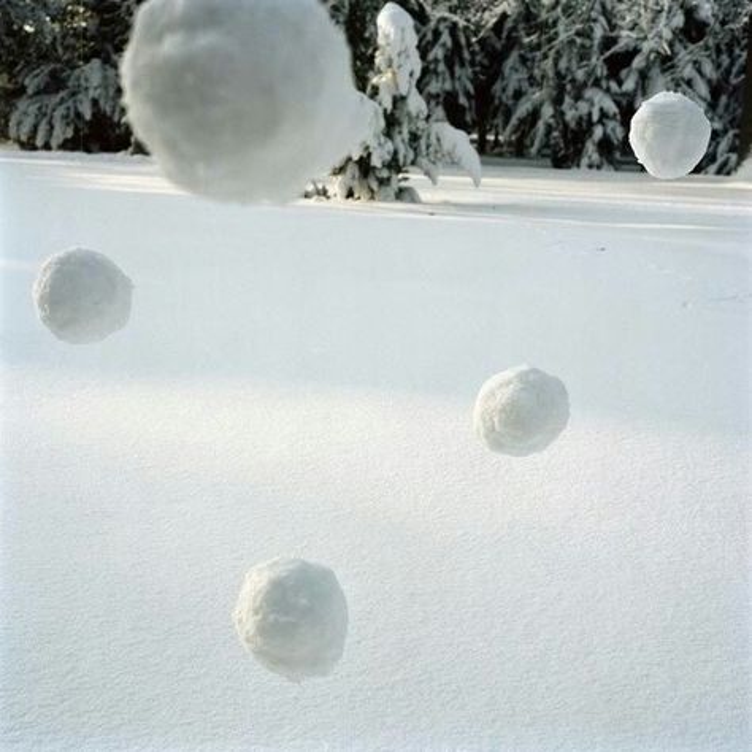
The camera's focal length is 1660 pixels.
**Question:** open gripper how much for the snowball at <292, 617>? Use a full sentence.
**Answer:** The width across the snowball at <292, 617> works out to 77 mm.

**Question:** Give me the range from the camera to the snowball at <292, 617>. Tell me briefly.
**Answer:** The depth at the snowball at <292, 617> is 1130 mm.

